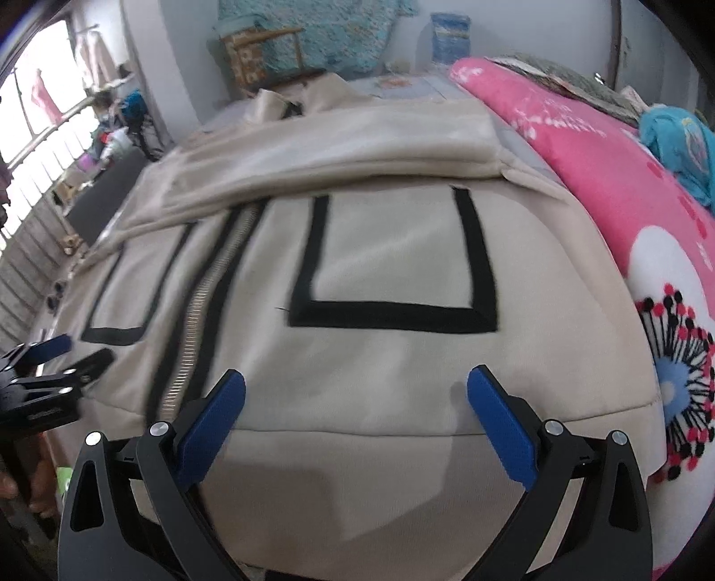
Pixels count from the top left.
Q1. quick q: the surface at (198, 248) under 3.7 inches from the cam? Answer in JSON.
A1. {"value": false}

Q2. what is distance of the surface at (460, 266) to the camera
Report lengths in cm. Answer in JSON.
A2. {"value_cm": 15.7}

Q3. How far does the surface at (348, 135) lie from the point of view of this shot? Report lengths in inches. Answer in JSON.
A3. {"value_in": 10.1}

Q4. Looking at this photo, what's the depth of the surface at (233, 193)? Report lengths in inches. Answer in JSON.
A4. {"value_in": 8.6}

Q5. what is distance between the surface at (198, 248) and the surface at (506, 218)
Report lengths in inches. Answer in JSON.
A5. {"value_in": 9.5}

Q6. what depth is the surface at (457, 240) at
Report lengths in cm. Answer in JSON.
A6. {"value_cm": 16.9}

